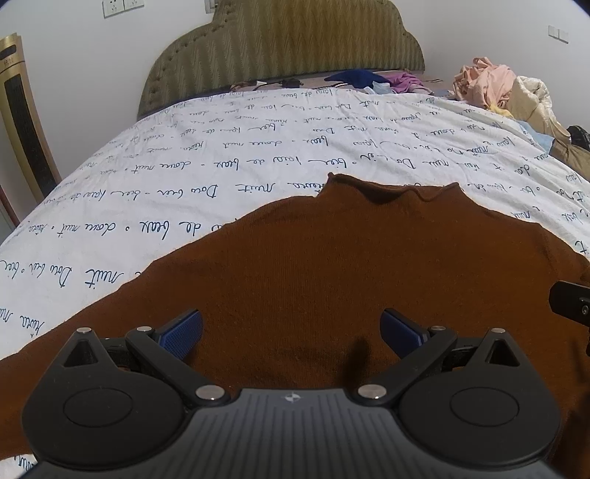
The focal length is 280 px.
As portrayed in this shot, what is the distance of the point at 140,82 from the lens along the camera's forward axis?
33.58 inches

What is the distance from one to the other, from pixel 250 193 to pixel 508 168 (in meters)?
0.405

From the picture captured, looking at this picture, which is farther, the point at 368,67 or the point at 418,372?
the point at 368,67

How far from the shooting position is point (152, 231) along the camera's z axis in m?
0.254

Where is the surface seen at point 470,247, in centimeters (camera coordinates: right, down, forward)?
(16.2, 0.0, 21.9)

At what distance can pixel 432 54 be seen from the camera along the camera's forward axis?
1644 mm

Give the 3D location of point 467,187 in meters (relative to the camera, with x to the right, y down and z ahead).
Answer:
(0.220, -0.076, 0.299)

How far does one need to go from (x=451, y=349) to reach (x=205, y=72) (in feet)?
4.064

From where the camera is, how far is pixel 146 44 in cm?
77.4

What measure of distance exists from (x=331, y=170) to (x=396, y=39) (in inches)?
74.14

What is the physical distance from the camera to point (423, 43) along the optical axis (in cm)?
162.6

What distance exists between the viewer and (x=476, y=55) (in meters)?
1.343

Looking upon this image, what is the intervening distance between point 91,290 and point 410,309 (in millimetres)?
268

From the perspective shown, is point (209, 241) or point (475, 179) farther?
point (475, 179)

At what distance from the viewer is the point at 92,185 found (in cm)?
32.1

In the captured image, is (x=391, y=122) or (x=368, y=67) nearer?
(x=391, y=122)

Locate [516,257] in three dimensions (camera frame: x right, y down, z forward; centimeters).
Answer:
(21.4, 1.0, 20.4)

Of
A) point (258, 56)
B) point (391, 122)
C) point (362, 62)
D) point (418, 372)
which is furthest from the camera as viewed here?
point (362, 62)

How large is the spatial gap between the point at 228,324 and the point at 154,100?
109.0cm

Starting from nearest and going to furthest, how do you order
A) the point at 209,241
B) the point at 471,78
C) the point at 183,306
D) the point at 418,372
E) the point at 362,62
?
the point at 418,372 < the point at 183,306 < the point at 209,241 < the point at 471,78 < the point at 362,62

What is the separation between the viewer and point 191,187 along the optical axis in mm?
307

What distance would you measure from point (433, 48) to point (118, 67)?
2.201 metres

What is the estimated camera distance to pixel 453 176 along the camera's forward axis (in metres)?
0.321
